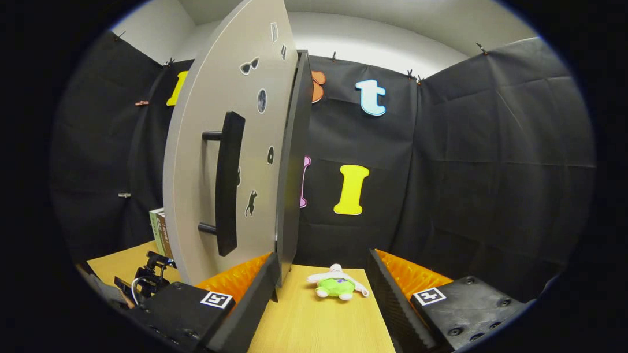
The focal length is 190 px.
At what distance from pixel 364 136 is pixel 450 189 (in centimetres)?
57.3

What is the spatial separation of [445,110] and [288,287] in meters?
1.197

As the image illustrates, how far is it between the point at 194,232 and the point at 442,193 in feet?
3.246

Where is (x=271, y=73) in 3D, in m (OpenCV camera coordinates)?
(-0.078, -0.208, 0.279)

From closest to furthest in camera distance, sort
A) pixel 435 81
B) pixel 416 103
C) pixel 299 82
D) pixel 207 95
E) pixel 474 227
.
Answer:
pixel 207 95
pixel 299 82
pixel 474 227
pixel 435 81
pixel 416 103

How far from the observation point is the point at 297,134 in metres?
0.536

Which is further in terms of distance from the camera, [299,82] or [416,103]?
[416,103]

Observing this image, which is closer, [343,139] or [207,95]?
[207,95]

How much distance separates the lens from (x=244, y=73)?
18.4cm

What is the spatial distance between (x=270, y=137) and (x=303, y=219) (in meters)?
0.765

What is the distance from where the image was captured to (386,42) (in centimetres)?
100.3

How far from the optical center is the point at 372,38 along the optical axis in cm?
100.0

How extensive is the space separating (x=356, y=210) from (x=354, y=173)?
0.809 ft

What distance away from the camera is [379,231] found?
1.072 m

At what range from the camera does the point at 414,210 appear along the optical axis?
3.183ft

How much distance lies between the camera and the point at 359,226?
105.7 cm

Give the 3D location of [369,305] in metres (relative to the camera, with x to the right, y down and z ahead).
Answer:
(0.187, 0.516, 0.484)

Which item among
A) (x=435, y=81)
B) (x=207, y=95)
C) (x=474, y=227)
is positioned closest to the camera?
(x=207, y=95)

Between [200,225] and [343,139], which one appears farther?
[343,139]

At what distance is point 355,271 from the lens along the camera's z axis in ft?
2.691

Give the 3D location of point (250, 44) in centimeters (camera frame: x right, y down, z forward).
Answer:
(-8.4, -19.1, 17.1)

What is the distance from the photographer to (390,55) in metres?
1.003

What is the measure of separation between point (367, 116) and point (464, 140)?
1.831 ft
